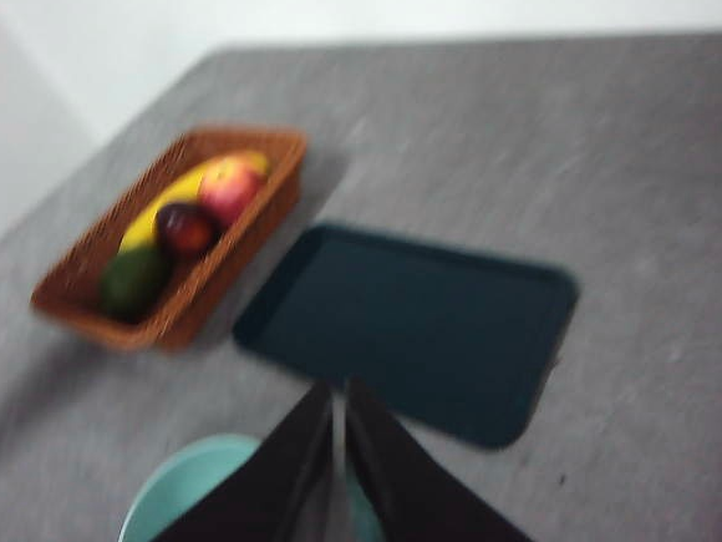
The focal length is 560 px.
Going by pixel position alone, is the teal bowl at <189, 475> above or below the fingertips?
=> In the image, the teal bowl at <189, 475> is below the fingertips.
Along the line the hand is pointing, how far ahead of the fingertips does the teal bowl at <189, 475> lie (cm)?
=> 20.4 cm.
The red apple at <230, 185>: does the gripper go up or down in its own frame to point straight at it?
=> Move the gripper down.
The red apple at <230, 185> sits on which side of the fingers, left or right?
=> Going by the photo, left.
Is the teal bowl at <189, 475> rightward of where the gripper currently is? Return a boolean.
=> false
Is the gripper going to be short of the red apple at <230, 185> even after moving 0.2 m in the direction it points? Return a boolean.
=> true
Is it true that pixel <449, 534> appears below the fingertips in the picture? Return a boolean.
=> True.
